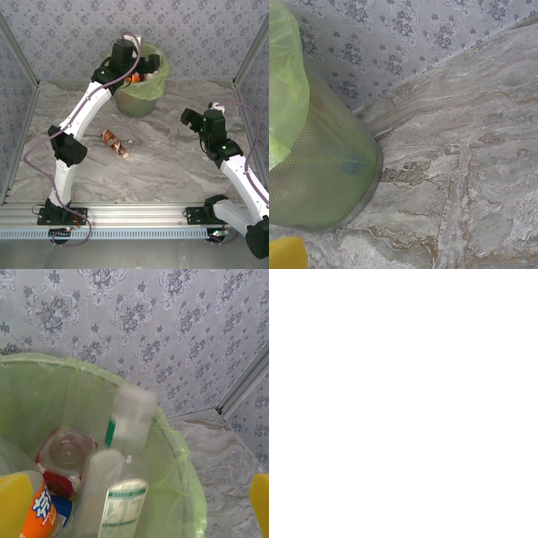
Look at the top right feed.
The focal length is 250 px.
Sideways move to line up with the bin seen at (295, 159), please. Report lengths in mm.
151 left
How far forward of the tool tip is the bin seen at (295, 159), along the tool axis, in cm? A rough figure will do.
19
